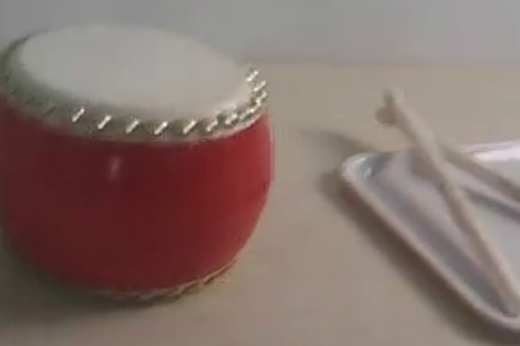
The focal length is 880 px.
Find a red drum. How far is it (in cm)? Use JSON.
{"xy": [126, 138], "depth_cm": 37.6}
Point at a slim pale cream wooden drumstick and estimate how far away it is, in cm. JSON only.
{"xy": [397, 113], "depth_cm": 62.9}
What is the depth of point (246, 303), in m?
0.45
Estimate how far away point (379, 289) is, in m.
0.48
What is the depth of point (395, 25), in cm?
77.9
